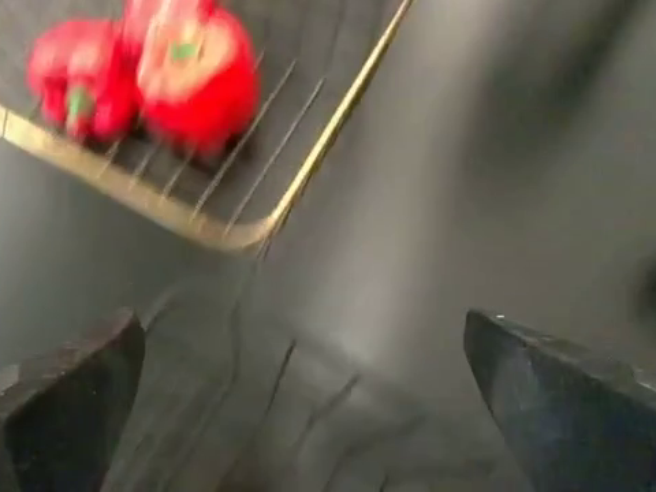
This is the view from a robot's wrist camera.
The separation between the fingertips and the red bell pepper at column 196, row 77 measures 0.21 m.
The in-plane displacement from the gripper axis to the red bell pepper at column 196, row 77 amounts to 0.06 m to the left and 0.06 m up.
